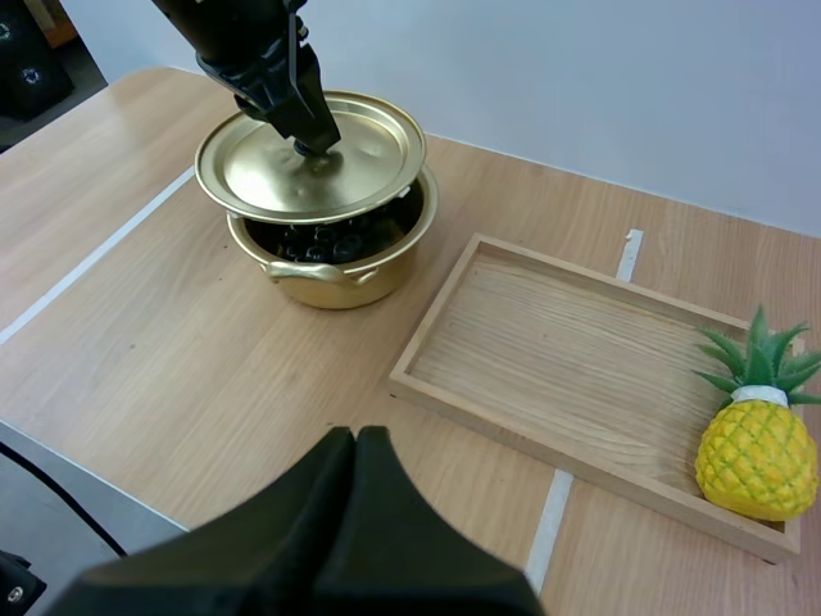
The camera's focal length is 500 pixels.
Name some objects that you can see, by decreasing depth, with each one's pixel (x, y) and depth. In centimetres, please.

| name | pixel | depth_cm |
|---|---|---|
| gold pot | [364, 281] | 36.5 |
| wooden tray | [586, 374] | 36.3 |
| yellow toy pineapple | [757, 458] | 26.7 |

